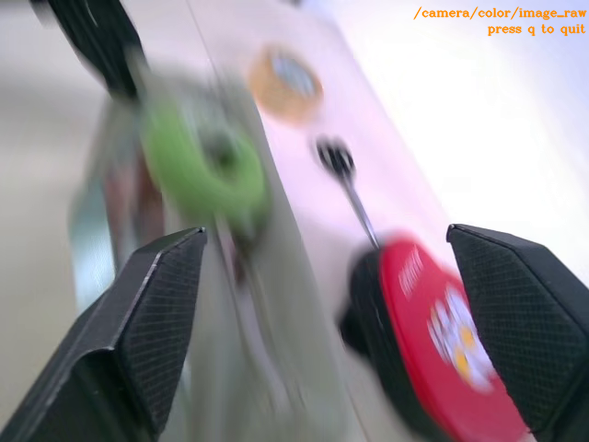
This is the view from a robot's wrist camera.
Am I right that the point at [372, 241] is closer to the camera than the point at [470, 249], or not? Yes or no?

no

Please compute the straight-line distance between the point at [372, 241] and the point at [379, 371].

~17.3 cm

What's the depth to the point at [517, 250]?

~7.5 cm

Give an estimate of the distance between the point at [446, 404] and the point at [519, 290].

~28.4 cm

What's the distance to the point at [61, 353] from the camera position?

~5.7 cm

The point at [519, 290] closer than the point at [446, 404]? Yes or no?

yes

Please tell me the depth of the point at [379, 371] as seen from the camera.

~33.8 cm

